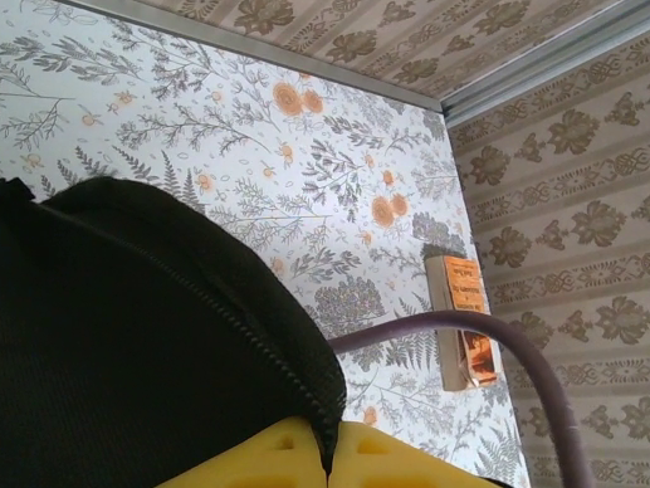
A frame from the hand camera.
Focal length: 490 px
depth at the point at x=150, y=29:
18 in
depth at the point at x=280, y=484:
3 in
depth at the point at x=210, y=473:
3 in
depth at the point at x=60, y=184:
14 in
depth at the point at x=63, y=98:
15 in
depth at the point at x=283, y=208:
20 in
